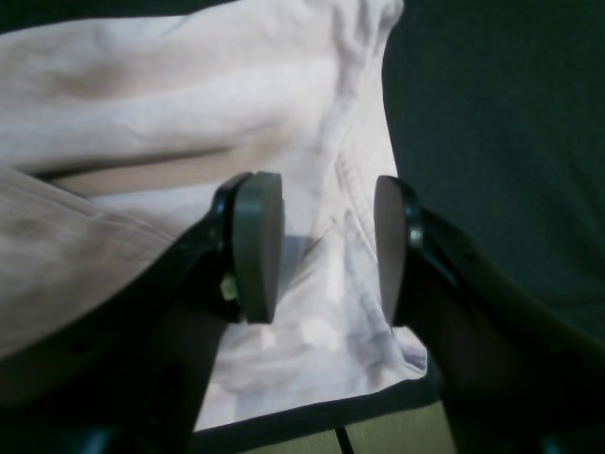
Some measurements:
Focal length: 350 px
What is the distance between the camera and the spot at pixel <115, 77>?
140 mm.
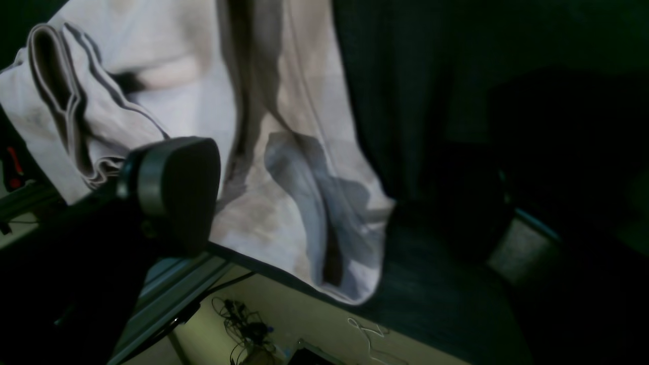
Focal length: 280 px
What is the distance between the camera and the spot at pixel <359, 121>?
117 mm.
